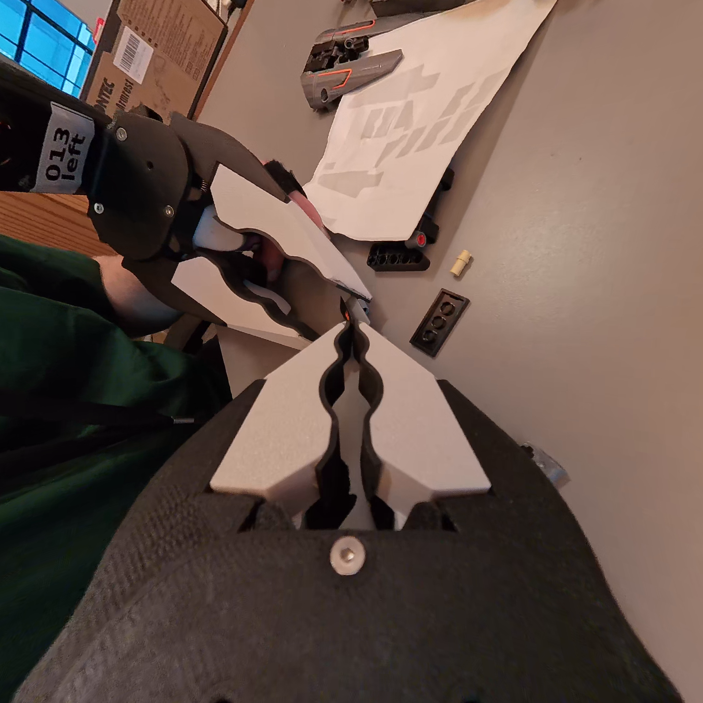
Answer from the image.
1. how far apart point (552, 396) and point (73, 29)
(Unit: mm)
About 6765 mm.
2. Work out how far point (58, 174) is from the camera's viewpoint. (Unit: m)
About 0.139 m.
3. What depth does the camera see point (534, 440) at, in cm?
About 11.3 cm.
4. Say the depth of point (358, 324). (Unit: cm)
About 12.8 cm.
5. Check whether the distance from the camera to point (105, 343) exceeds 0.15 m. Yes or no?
Yes.
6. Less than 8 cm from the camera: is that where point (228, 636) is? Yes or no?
Yes.
